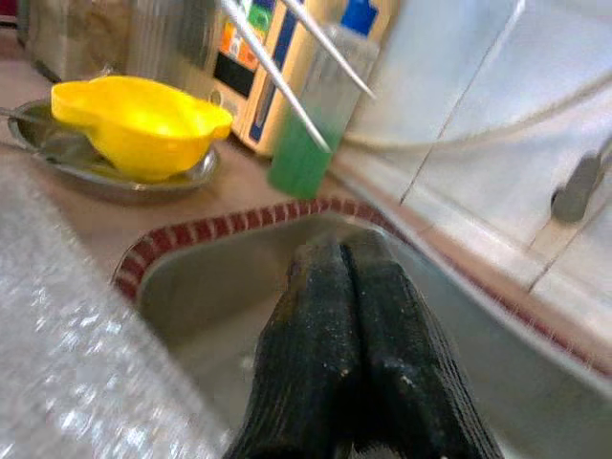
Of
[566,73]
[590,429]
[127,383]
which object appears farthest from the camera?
[566,73]

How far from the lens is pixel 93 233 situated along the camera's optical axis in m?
0.260

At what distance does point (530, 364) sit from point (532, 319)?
0.149ft

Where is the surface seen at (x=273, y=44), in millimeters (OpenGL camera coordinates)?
(-32, 188, -397)

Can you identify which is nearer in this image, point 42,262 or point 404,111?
point 42,262

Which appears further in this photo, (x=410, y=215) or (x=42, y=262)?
(x=410, y=215)

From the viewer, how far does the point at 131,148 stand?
0.296 meters

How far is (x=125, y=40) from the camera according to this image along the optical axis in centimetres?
42.3

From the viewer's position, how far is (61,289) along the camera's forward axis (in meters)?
0.191

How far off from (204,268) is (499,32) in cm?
41.2

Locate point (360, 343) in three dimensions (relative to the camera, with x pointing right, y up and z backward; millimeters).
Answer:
(9, -19, -60)

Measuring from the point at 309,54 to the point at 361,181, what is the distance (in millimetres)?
217

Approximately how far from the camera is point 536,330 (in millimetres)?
384

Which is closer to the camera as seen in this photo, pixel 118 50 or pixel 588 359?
pixel 588 359

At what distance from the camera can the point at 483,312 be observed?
15.94 inches

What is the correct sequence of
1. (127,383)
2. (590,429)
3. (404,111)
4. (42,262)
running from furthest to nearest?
(404,111) > (590,429) > (42,262) > (127,383)

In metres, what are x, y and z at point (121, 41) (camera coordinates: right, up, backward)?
(-0.200, 0.203, -0.422)

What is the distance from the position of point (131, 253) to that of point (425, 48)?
424 millimetres

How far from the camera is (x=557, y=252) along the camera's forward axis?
43.2 cm

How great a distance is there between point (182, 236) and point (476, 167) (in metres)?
0.359

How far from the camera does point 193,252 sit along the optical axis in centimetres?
31.3

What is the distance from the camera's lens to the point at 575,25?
0.391 metres

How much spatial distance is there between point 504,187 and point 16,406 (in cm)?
47.8
